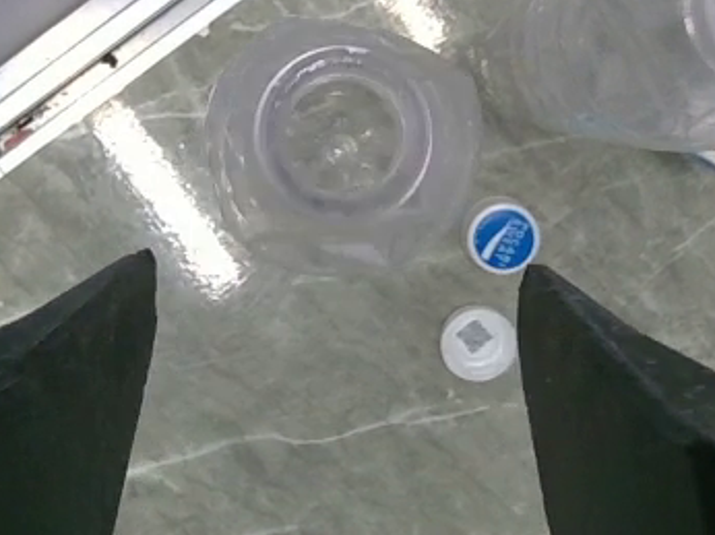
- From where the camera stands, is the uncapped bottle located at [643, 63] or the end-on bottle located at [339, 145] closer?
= uncapped bottle
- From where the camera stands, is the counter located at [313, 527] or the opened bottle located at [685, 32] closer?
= opened bottle
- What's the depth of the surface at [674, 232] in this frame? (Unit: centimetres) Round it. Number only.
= 34
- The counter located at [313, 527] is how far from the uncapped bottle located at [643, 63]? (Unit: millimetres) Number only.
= 268
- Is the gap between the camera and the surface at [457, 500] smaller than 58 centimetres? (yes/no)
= Yes.
